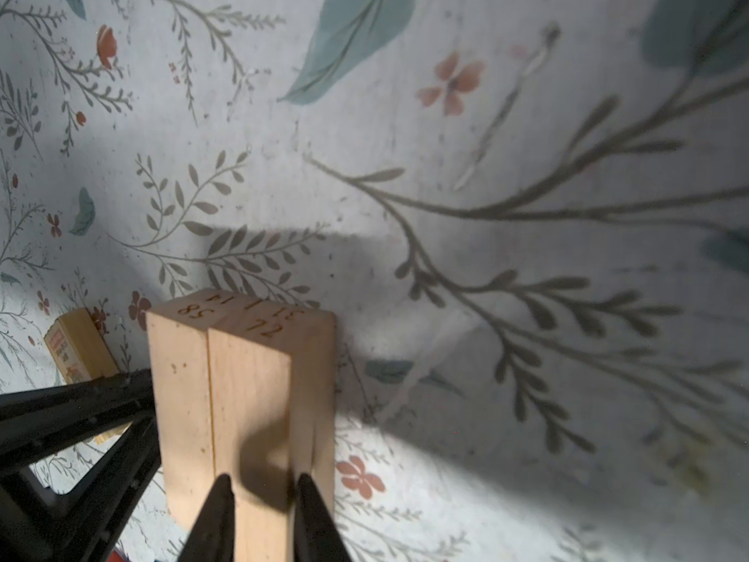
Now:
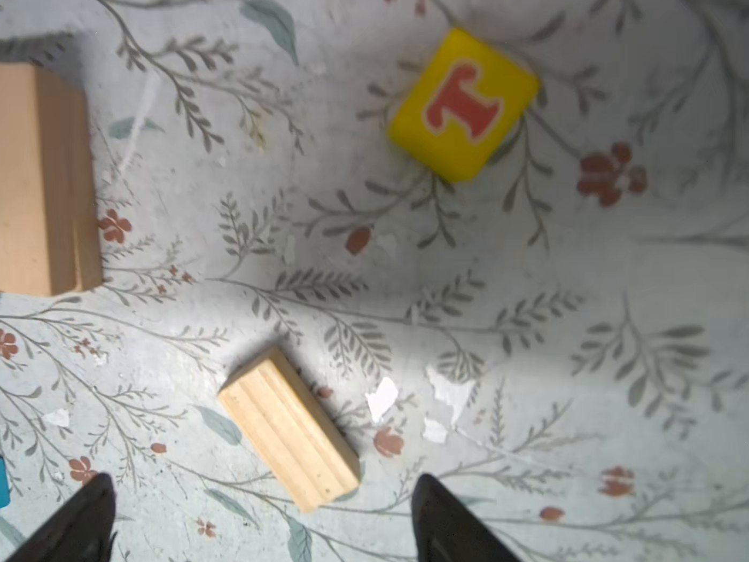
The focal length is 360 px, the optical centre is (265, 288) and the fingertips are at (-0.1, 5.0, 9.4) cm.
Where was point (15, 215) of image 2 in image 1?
[250, 503]
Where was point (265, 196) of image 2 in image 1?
out of view
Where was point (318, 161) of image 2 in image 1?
out of view
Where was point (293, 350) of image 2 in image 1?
out of view
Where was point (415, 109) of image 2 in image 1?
out of view
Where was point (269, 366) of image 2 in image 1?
out of view
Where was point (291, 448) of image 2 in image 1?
out of view
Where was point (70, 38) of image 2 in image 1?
[320, 240]
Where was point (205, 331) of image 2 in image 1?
out of view
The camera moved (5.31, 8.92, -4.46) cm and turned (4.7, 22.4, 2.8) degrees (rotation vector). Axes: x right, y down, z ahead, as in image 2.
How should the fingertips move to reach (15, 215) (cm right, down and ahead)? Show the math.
In image 1: (250, 503)
Lens distortion: small
Without the rotation = (250, 503) rotated by (-4.7, -22.4, -2.8) degrees = (107, 574)
Shift in y = 574 - 215 = 359 px
Pixels from centre = 574 - 288 = 286 px
Depth = (focal length × move down - pixels from centre × move ahead) / shift = (360 × 8.92 - 286 × (-4.46)) / 359 = (3211.2 - (-1275.56)) / 359 = 4486.76 / 359 = 12.5 cm
Right of the camera = (x - centre x) × depth / focal length = (15 - 265) × 12.5 / 360 = -8.7 cm
Down from the camera = (y - centre y) × depth / focal length = (215 - 288) × 12.5 / 360 = -2.5 cm
Offset = (right, down, depth) - fingertips = (-8.7, -2.5, 12.5) - (-0.1, 5.0, 9.4) = (-8.6, -7.5, 3.1) cm
Between the fingers? no
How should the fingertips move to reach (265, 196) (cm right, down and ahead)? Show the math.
In image 1: out of view, so can't triangulate
Estimated depth ≈ 13.9 cm
Right of the camera ≈ 0.0 cm
Down from the camera ≈ -3.3 cm
Offset = (right, down, depth) - fingertips = (0.0, -3.3, 13.9) - (-0.1, 5.0, 9.4) = (0.1, -8.3, 4.5) cm
Between the fingers? no
